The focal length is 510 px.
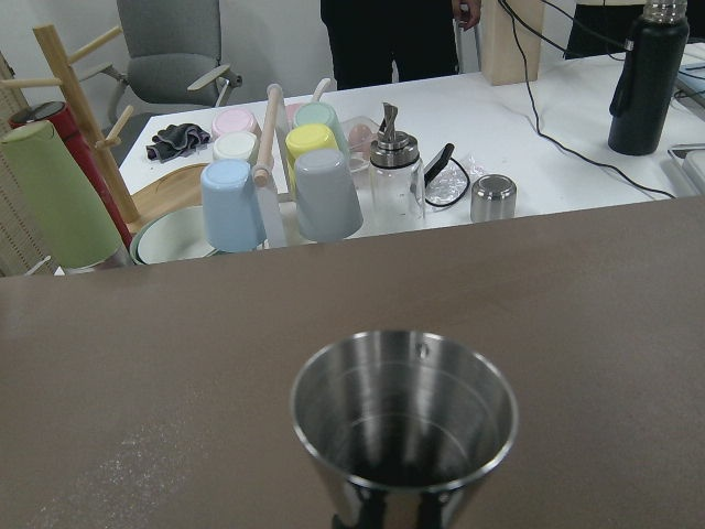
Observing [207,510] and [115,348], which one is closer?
[207,510]

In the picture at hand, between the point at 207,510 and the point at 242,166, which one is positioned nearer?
the point at 207,510

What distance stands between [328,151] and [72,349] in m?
0.307

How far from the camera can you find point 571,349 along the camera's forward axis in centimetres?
38.1

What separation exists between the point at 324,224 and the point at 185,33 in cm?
152.2

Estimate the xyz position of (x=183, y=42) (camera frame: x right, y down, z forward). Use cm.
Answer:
(-58.6, -77.8, 176.8)

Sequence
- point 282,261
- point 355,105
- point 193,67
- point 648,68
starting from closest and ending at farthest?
point 282,261 < point 648,68 < point 355,105 < point 193,67

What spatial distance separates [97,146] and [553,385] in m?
0.620

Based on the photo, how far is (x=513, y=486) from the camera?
308 millimetres

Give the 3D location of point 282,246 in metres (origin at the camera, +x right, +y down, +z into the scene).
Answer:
(-0.076, -0.023, 0.552)

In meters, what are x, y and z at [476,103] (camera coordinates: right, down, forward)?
(0.237, -0.316, 0.985)

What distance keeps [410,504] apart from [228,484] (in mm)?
203

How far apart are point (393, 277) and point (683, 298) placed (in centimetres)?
23.4

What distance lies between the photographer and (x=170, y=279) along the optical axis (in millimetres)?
499

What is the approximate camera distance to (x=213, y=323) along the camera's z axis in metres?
0.446

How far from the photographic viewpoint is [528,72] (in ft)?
3.334

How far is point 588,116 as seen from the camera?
2.912 ft

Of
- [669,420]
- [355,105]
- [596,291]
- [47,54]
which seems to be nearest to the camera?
[669,420]

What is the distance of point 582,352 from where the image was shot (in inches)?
14.91

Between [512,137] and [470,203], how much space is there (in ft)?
0.841

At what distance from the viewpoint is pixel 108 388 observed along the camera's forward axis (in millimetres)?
403

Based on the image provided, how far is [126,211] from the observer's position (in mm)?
739

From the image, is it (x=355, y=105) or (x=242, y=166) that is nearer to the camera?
(x=242, y=166)
